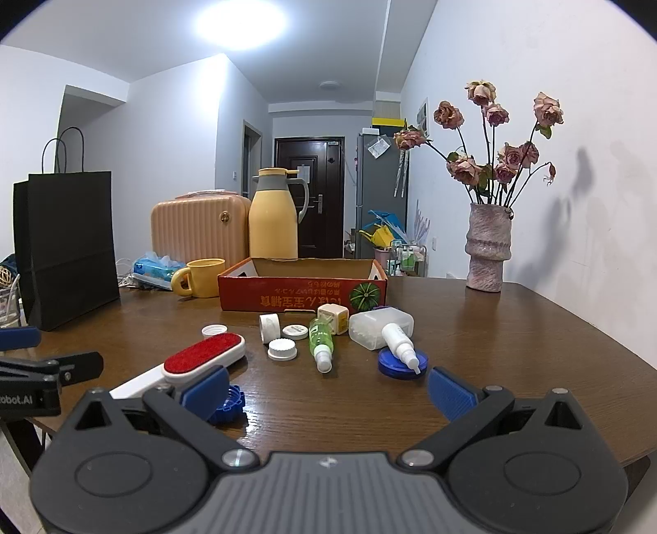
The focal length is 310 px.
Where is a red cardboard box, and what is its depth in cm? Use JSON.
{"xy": [256, 284], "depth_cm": 57.1}
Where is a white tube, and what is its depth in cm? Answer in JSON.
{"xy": [400, 345], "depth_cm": 36.7}
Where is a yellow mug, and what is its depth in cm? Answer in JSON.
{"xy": [201, 273], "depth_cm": 65.7}
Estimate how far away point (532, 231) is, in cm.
80.8
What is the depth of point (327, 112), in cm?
439.2
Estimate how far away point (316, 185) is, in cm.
479.7
